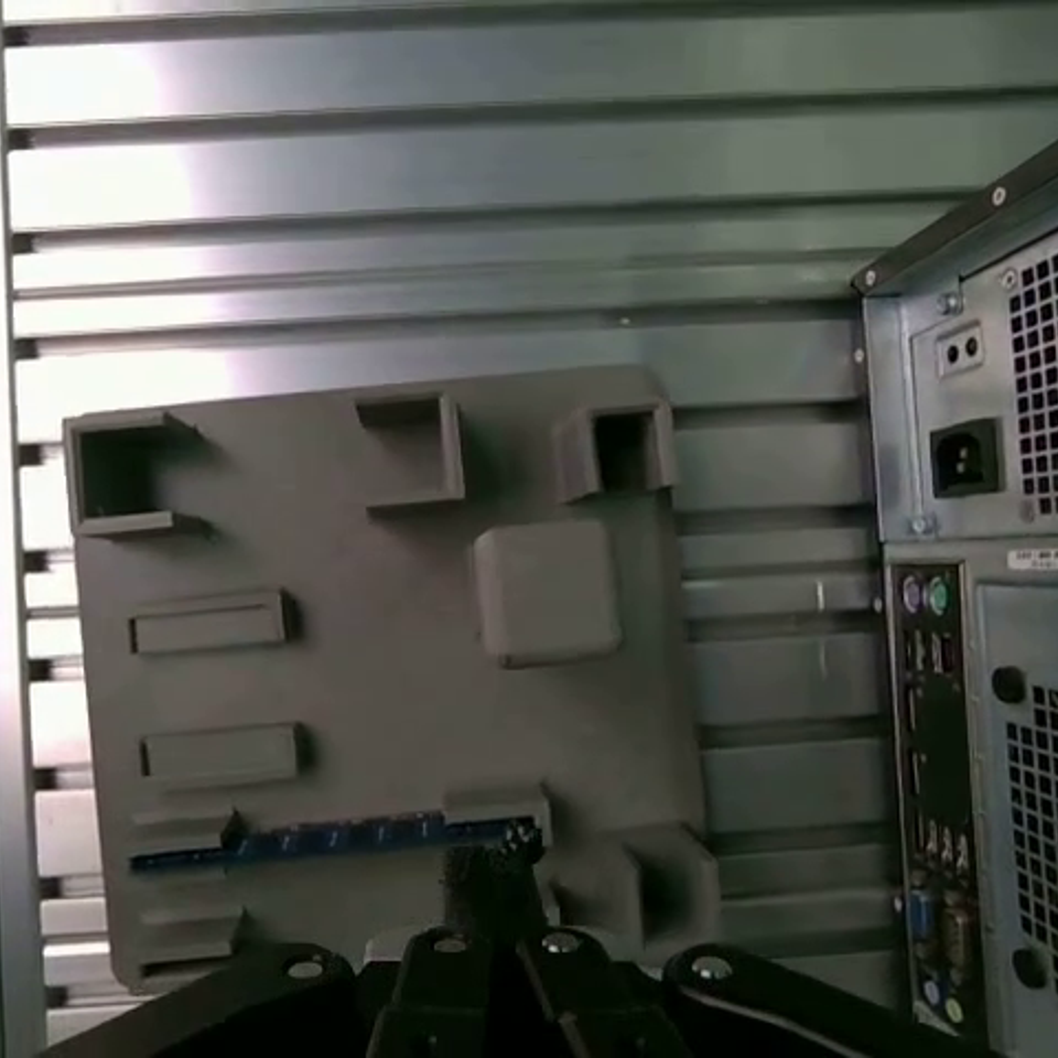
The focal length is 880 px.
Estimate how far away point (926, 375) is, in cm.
30.6
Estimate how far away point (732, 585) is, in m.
0.325
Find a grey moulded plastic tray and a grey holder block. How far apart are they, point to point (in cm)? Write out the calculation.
Grey moulded plastic tray: at (384, 633), depth ≈ 31.4 cm
Grey holder block: at (609, 450), depth ≈ 30.9 cm
Gap across the image ≈ 10.3 cm
Depth gap = 31.4 - 30.9 = 0.5 cm
Total distance = sqrt(gap across the image^2 + depth gap^2) = sqrt(10.3^2 + 0.5^2) = 10.3 cm
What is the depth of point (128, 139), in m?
0.326
